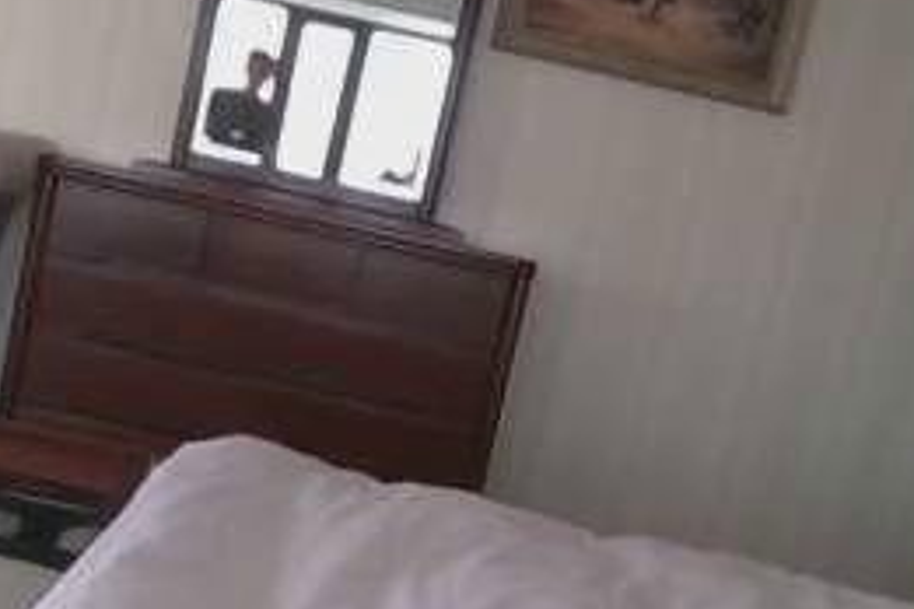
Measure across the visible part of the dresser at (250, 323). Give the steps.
Actual span ≈ 113.2 cm
Opposite edges: (23, 279), (504, 372)
Span in the image = √((504 - 23)² + (372 - 279)²) = 490 px
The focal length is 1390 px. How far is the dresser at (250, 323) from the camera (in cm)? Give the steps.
Depth = focal length · actual span / span in the image = 1390 · 113.2 / 490 = 321.1 cm
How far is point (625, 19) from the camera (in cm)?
363.1
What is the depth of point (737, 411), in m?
3.79
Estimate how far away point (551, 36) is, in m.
3.63
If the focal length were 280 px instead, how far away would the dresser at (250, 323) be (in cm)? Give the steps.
Depth = focal length · actual span / span in the image = 280 · 113.2 / 490 = 64.7 cm
